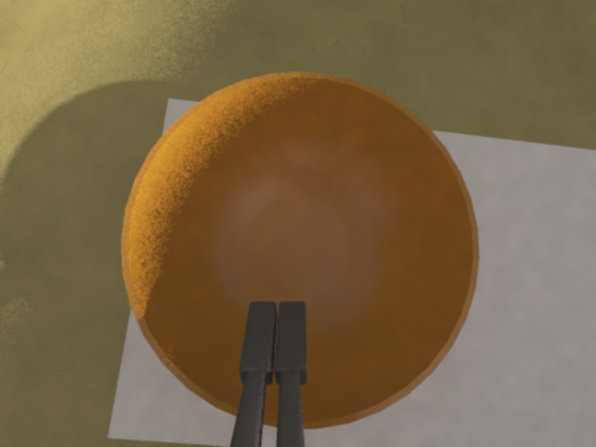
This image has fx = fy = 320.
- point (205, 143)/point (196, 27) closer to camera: Point (205, 143).
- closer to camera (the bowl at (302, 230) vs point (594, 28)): The bowl at (302, 230).
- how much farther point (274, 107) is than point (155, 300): 2.6 cm.
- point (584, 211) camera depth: 22.3 cm.
